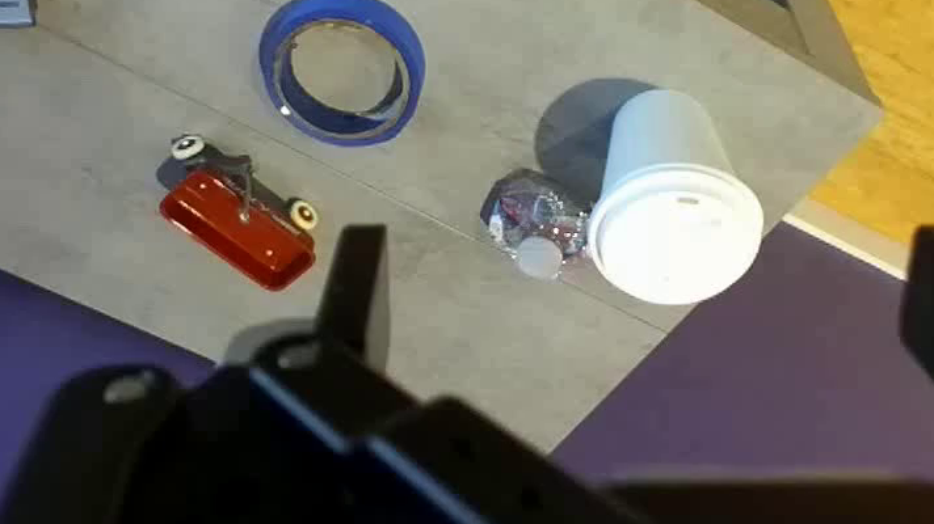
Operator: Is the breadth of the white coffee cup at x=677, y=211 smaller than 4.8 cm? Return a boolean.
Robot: False
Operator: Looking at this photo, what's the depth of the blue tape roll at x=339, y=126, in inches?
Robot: The blue tape roll at x=339, y=126 sits about 23.8 in away.
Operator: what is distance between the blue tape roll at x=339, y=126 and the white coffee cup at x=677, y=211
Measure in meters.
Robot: About 0.226 m, straight-line.
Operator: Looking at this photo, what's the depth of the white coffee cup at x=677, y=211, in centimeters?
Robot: Estimated at 48.3 cm.
